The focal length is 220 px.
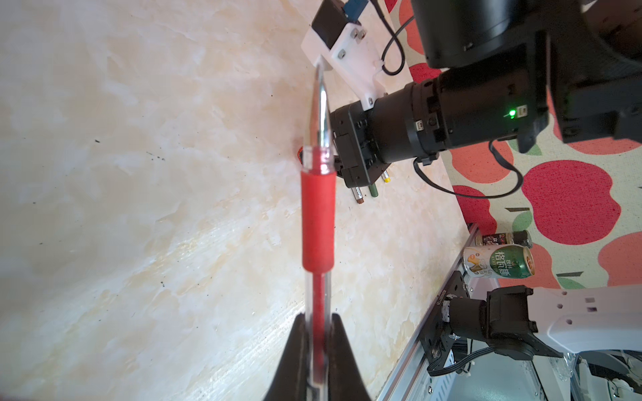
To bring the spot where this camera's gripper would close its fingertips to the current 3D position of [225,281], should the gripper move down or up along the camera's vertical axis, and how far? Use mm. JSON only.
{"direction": "down", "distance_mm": 26}

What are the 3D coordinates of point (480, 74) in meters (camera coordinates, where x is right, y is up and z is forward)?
(0.108, 0.074, 0.147)

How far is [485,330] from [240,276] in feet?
1.31

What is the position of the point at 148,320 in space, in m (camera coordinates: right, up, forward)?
(-0.130, -0.091, 0.175)

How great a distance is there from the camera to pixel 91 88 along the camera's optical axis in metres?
0.18

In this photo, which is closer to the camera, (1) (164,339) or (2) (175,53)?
(1) (164,339)

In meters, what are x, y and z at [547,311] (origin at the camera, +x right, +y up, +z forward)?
(0.312, -0.146, 0.302)

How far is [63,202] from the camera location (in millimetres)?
160

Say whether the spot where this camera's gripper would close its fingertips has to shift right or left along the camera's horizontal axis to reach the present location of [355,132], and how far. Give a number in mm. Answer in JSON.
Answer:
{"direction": "right", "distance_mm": 34}

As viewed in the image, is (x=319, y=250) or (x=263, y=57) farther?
(x=263, y=57)

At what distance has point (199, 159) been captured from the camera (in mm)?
222

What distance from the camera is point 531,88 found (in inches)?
5.29

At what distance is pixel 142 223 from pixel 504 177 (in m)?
0.72

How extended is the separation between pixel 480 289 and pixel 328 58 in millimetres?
614

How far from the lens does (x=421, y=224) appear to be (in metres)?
0.45

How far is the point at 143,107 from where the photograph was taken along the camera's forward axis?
0.664 feet

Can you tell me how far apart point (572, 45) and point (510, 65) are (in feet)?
0.09

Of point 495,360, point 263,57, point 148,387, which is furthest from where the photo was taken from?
point 495,360

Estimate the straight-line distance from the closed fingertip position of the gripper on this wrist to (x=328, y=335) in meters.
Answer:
0.02

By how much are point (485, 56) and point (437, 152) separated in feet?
0.24

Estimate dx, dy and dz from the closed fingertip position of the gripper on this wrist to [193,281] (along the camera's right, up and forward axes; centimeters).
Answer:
(-10.8, -2.0, 10.4)

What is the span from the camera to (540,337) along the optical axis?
30.2 cm

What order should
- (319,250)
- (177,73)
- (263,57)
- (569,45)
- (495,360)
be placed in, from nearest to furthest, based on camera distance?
1. (319,250)
2. (569,45)
3. (177,73)
4. (263,57)
5. (495,360)

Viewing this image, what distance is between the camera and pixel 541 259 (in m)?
0.56

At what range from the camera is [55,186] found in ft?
0.52

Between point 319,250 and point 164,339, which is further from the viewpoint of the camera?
point 164,339
